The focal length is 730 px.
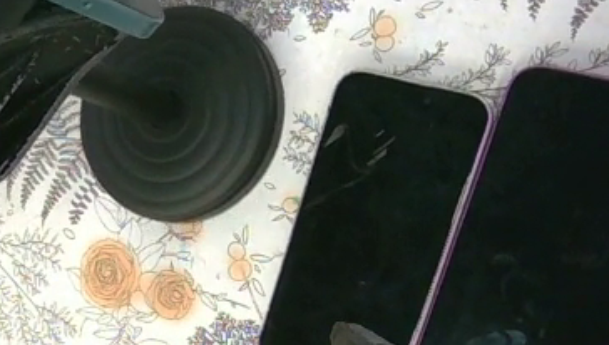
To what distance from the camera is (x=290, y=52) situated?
37.2 cm

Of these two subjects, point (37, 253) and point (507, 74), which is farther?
point (37, 253)

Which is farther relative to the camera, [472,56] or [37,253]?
[37,253]

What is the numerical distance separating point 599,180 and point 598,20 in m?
0.067

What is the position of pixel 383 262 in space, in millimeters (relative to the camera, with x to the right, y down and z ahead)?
(34, 41, 340)

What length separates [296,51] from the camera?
14.61 inches

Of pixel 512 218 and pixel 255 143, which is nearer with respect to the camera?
pixel 512 218

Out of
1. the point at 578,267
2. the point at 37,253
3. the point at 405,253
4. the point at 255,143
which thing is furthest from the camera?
the point at 37,253

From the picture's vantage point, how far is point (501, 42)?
34.3 centimetres

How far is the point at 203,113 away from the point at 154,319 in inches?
4.48

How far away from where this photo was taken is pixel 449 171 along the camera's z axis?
0.334m

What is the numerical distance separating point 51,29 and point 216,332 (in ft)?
0.665

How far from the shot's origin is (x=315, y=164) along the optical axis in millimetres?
353

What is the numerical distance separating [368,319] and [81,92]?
0.575 feet

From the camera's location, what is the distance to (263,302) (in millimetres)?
364

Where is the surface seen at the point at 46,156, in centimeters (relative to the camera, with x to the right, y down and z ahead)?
(-15.3, -1.1, 41.4)

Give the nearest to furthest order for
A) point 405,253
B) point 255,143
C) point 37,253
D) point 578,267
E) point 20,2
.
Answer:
point 20,2, point 578,267, point 405,253, point 255,143, point 37,253

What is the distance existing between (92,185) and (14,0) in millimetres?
235

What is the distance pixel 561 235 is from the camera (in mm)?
319

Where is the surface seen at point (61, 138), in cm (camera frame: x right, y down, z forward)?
(-14.3, -2.1, 41.1)

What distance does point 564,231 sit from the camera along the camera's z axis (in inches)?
12.54

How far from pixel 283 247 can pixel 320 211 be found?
0.028 m

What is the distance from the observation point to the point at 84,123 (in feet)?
1.287
